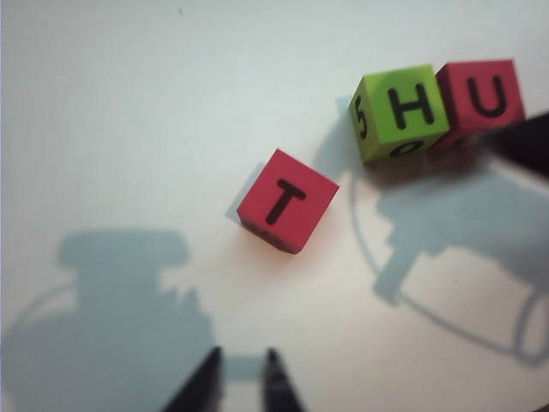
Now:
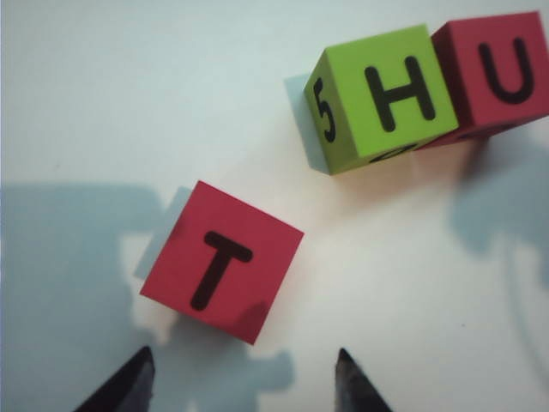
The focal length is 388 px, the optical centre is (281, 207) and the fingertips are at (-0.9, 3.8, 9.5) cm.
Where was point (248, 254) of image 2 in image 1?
[303, 195]
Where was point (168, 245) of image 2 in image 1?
[255, 184]
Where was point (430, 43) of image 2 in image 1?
[434, 77]
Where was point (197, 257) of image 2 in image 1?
[272, 193]
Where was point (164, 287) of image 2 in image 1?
[250, 209]
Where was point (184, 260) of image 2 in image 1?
[264, 194]
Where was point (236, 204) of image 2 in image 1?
[298, 165]
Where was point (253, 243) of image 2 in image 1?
[307, 189]
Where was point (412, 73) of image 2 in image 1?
[419, 94]
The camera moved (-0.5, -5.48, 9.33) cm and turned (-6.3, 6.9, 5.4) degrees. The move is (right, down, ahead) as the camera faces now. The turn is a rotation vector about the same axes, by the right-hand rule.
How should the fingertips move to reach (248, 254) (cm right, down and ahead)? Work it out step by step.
Same point in image 1: (303, 195)
Lens distortion: small
Without the rotation = (303, 195) rotated by (6.3, -6.9, -5.4) degrees = (253, 152)
Parallax in y = 152 - 254 = -102 px
Pixels from centre = 152 - 207 = -55 px
Depth = (focal length * move down - pixels from centre * move ahead) / parallax = (388 * (-5.48) - (-55) * 9.33) / (-102) = (-2126.24 - (-513.15)) / (-102) = -1613.09 / (-102) = 15.8 cm
Right of the camera = (x - centre x) * depth / focal length = (248 - 281) * 15.8 / 388 = -1.3 cm
Down from the camera = (y - centre y) * depth / focal length = (254 - 207) * 15.8 / 388 = 1.9 cm
Offset = (right, down, depth) - fingertips = (-1.3, 1.9, 15.8) - (-0.9, 3.8, 9.5) = (-0.4, -1.9, 6.3) cm
If I closed now, would that point be between the fingertips? no
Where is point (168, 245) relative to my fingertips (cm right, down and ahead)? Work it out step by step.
Same point in image 1: (255, 184)
Lens distortion: small
Without the rotation = (255, 184) rotated by (6.3, -6.9, -5.4) degrees = (203, 145)
Parallax in y = 145 - 245 = -100 px
Pixels from centre = 145 - 207 = -62 px
Depth = (focal length * move down - pixels from centre * move ahead) / parallax = (388 * (-5.48) - (-62) * 9.33) / (-100) = (-2126.24 - (-578.46)) / (-100) = -1547.78 / (-100) = 15.5 cm
Right of the camera = (x - centre x) * depth / focal length = (168 - 281) * 15.5 / 388 = -4.5 cm
Down from the camera = (y - centre y) * depth / focal length = (245 - 207) * 15.5 / 388 = 1.5 cm
Offset = (right, down, depth) - fingertips = (-4.5, 1.5, 15.5) - (-0.9, 3.8, 9.5) = (-3.6, -2.3, 6.0) cm
If I closed now, would that point be between the fingertips? no
